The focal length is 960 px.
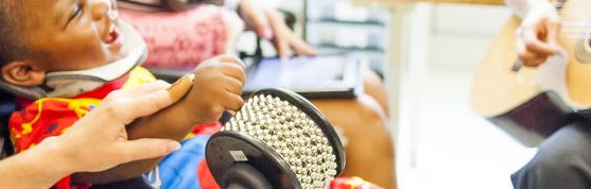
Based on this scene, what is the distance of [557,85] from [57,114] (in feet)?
2.78

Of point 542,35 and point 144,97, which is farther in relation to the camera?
point 542,35

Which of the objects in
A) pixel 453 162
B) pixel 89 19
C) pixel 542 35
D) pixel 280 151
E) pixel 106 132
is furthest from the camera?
pixel 453 162

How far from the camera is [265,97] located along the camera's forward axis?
0.97m

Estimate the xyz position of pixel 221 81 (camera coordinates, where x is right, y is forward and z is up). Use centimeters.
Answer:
(-8, 110, 2)

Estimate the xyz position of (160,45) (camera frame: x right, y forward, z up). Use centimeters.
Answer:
(-26, 188, 10)

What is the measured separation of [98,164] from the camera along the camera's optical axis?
1.14m

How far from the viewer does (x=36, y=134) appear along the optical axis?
129 centimetres

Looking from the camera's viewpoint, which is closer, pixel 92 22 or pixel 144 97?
pixel 144 97

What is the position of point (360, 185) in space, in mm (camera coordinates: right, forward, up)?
(99, 1485, -139)

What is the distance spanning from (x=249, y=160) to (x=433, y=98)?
2.47 metres

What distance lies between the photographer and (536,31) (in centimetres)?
170

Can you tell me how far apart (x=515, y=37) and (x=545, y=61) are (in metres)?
0.14

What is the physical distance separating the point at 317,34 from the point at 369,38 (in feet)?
0.60

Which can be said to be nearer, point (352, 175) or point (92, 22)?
point (92, 22)

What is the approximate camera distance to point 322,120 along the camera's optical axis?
0.95m

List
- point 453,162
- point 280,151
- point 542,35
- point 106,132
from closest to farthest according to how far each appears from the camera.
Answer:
point 280,151 < point 106,132 < point 542,35 < point 453,162

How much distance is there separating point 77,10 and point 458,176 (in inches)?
63.8

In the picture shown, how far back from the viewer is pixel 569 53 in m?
1.68

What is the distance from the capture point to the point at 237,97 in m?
1.10

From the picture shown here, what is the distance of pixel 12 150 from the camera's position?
52.5 inches

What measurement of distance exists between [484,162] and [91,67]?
1.70m

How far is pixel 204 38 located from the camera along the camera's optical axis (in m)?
1.93
